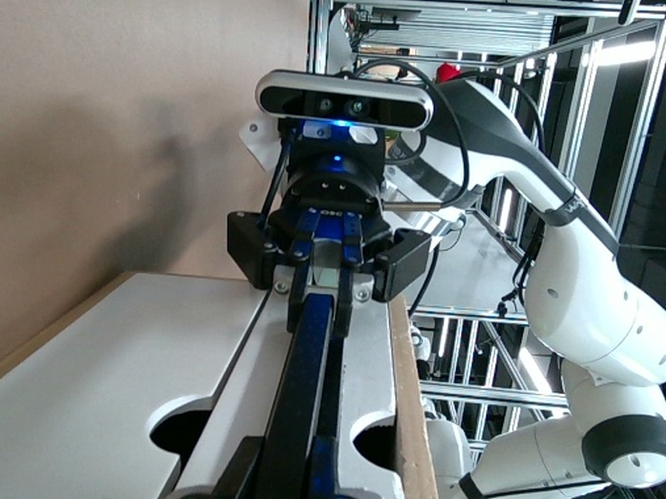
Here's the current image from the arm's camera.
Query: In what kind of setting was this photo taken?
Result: The setting appears to be a robotics workspace with a metal frame and bright strip lights.
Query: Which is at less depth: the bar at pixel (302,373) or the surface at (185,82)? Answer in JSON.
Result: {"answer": "bar at pixel (302,373)"}
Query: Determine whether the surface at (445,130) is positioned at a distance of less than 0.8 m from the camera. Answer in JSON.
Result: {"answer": true}
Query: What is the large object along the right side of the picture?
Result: A white and grey robotic arm
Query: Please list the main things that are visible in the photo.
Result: Robot arms, a gripper, a camera, white panels with cutouts, cables, a metal frame
